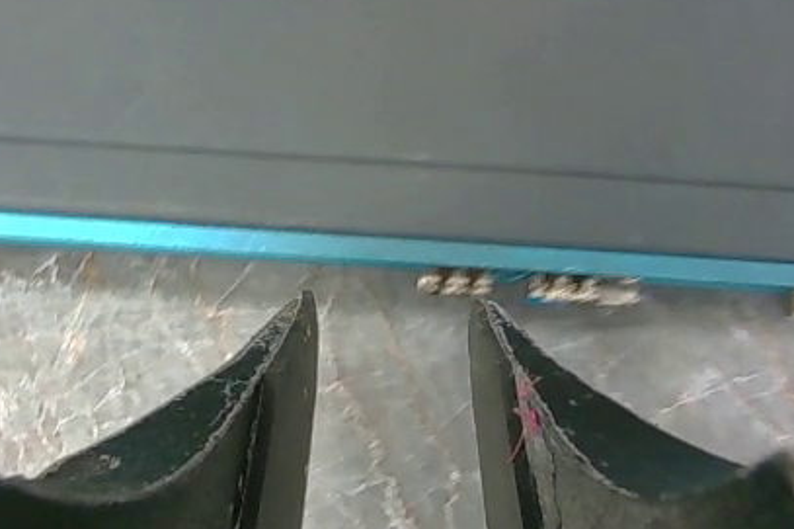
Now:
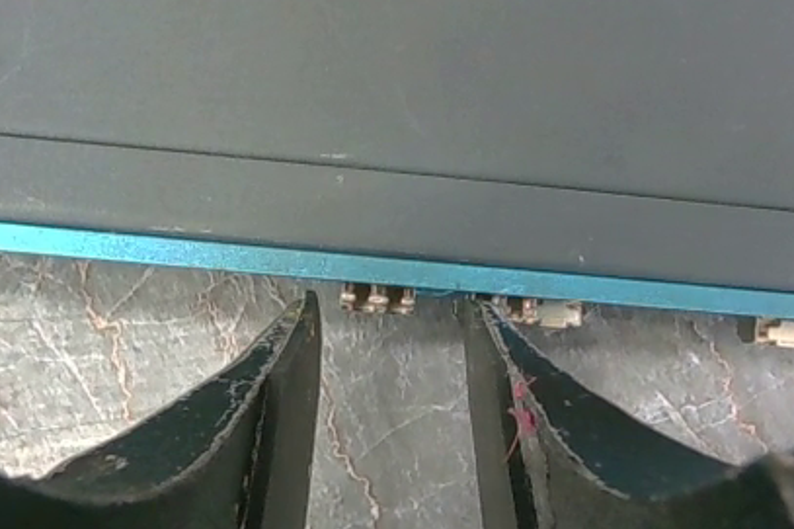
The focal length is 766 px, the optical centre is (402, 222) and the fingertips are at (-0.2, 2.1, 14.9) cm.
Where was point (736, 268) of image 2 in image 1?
[766, 243]
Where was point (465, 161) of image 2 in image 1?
[528, 158]
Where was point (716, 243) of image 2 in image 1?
[748, 221]
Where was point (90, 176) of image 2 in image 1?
[207, 179]
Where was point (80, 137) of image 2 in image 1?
[199, 148]
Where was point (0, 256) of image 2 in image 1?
[121, 256]
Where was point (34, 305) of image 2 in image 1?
[152, 298]
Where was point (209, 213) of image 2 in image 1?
[307, 207]
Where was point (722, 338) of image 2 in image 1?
[766, 315]
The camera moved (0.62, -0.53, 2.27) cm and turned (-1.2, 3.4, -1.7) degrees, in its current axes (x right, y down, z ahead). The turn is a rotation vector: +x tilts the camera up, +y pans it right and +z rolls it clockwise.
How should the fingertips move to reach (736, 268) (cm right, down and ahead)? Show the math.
Same point in image 1: (766, 243)
Lens distortion: small
Corrected for the turn = (766, 243) rotated by (1.2, -3.4, 1.7) degrees = (711, 236)
Shift in y = 236 − 268 = -32 px
Pixels from centre = 236 − 222 = 14 px
Depth = (focal length × move down − pixels from centre × move ahead) ÷ shift = (766 × (-0.53) − 14 × 2.27) ÷ (-32) = (-405.98 − 31.78) ÷ (-32) = -437.76 ÷ (-32) = 13.7 cm
Right of the camera = (x − centre x) × depth ÷ focal length = (736 − 402) × 13.7 ÷ 766 = 6.0 cm
Down from the camera = (y − centre y) × depth ÷ focal length = (268 − 222) × 13.7 ÷ 766 = 0.8 cm
Offset = (right, down, depth) − fingertips = (6.0, 0.8, 13.7) − (-0.2, 2.1, 14.9) = (6.2, -1.3, -1.2) cm
Would closing now pinch that exact spot? no
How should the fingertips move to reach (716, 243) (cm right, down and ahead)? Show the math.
Same point in image 1: (748, 221)
Lens distortion: small
Corrected for the turn = (748, 221) rotated by (1.2, -3.4, 1.7) degrees = (695, 215)
Shift in y = 215 − 243 = -28 px
Pixels from centre = 215 − 222 = -7 px
Depth = (focal length × move down − pixels from centre × move ahead) ÷ shift = (766 × (-0.53) − (-7) × 2.27) ÷ (-28) = (-405.98 − (-15.89)) ÷ (-28) = -390.09 ÷ (-28) = 13.9 cm
Right of the camera = (x − centre x) × depth ÷ focal length = (716 − 402) × 13.9 ÷ 766 = 5.7 cm
Down from the camera = (y − centre y) × depth ÷ focal length = (243 − 222) × 13.9 ÷ 766 = 0.4 cm
Offset = (right, down, depth) − fingertips = (5.7, 0.4, 13.9) − (-0.2, 2.1, 14.9) = (5.9, -1.7, -1.0) cm
Would closing now pinch that exact spot? no
